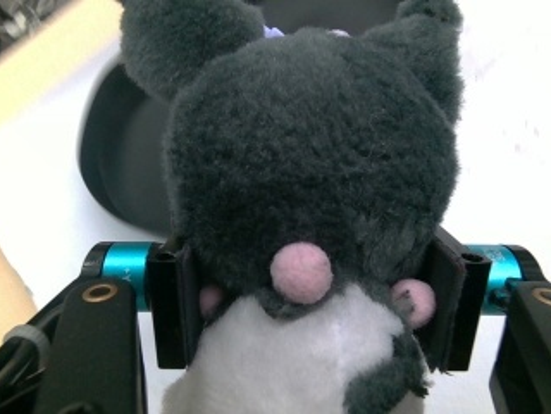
Give the depth of the spot at (107, 235) relative to the camera. [centimetres] Digits only.

26.5

Give the depth of the spot at (341, 109) relative to the camera. [centimetres] Digits only.

6.5

Give the depth of the spot at (12, 245) relative to the camera. [centimetres] Digits only.

27.0

Give the depth of the spot at (4, 250) relative to the camera. [centimetres] Digits only.

27.0

Give the depth of the spot at (148, 112) relative to the camera. [centimetres] Digits only.

28.8

Give the depth of the spot at (138, 123) relative to the camera. [centimetres] Digits only.

28.6

please estimate depth for the spot at (71, 137)
[centimetres] Digits only.

29.2

What's the straight distance from the spot at (148, 112) over to the spot at (138, 123), in centimetres? Digits only.

1.1

